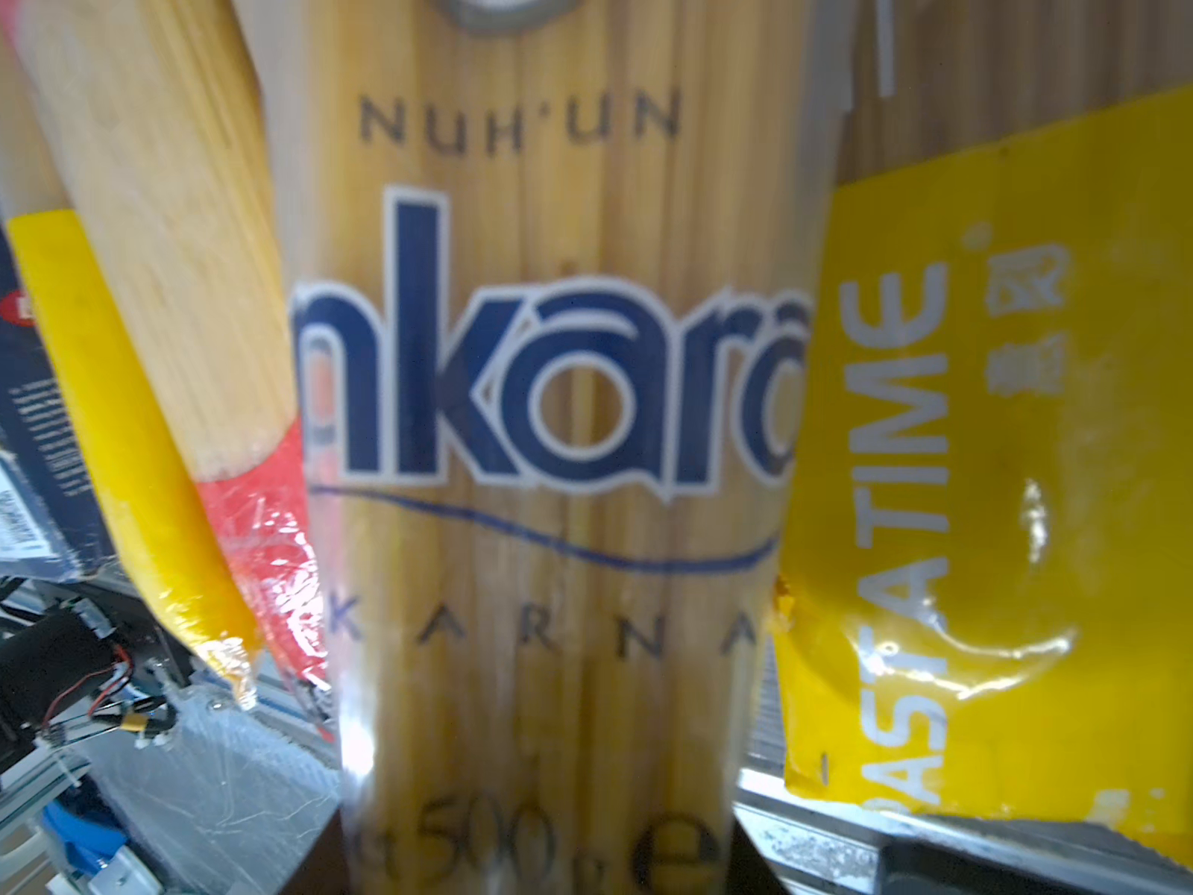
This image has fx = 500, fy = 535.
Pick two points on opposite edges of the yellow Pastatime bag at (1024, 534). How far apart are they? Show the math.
True size ≈ 12.8 cm
Edge pixels: (993, 817), (1070, 121)
Apparent size = √((1070 − 993)² + (817 − 121)²) = 700 px
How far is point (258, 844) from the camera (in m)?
0.442
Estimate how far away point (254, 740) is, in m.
0.369
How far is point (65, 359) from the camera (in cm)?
15.0
